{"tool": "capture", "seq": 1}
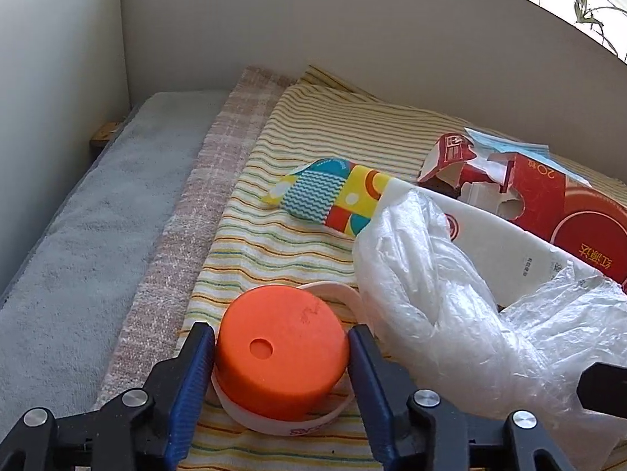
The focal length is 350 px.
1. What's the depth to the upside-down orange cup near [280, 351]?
around 106 mm
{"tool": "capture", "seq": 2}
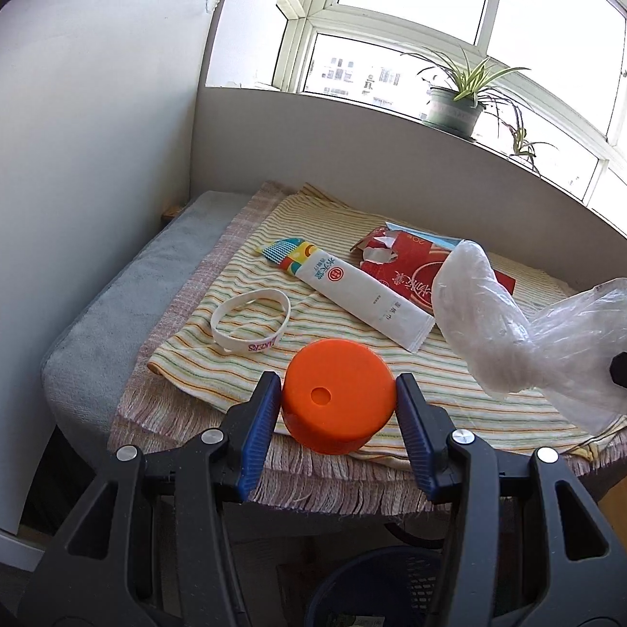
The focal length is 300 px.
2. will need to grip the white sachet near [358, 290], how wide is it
around 39 mm
